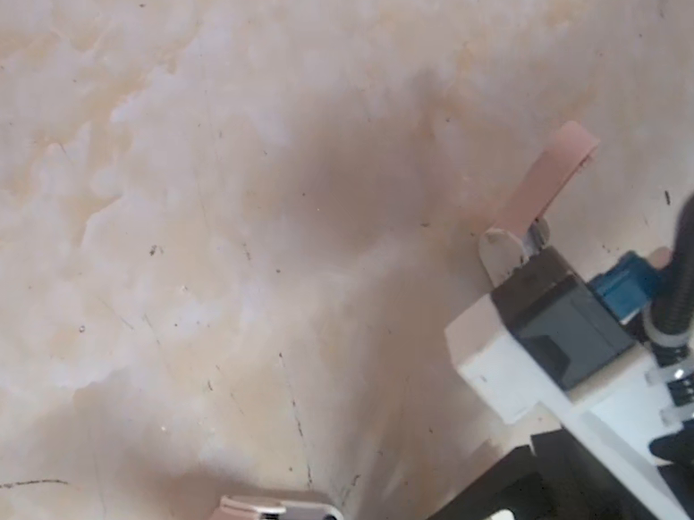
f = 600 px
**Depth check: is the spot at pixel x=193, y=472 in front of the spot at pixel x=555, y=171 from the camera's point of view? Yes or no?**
Yes

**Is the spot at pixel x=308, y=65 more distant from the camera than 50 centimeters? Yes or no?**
No

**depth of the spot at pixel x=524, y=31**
Roughly 40.2 centimeters

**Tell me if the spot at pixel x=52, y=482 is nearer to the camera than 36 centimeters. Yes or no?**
Yes

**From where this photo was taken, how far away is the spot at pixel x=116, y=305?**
Roughly 22.1 centimeters

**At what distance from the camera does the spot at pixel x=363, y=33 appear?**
Roughly 32.1 centimeters

